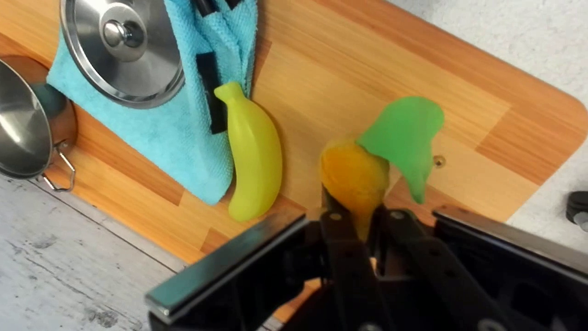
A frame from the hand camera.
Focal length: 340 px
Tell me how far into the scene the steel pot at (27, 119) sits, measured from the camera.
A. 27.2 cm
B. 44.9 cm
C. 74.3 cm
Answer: A
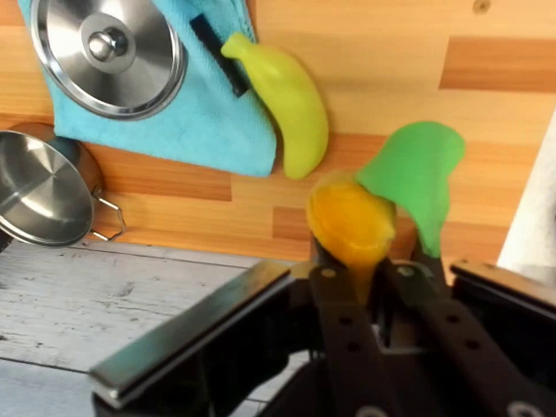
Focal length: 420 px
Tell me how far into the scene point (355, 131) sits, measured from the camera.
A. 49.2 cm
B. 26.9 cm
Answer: B
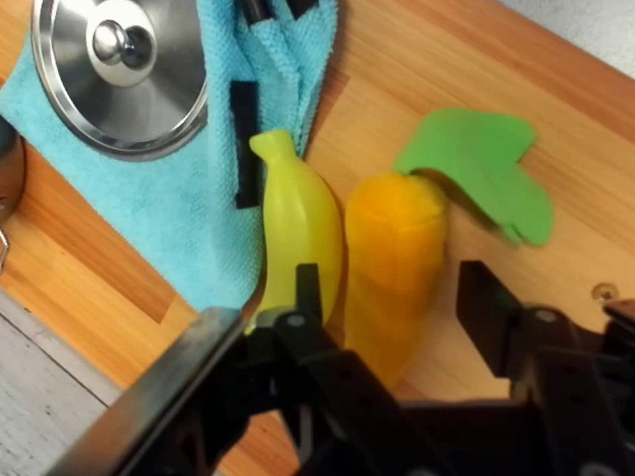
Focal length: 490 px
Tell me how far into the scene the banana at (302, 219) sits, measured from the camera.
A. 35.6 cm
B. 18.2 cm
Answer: B
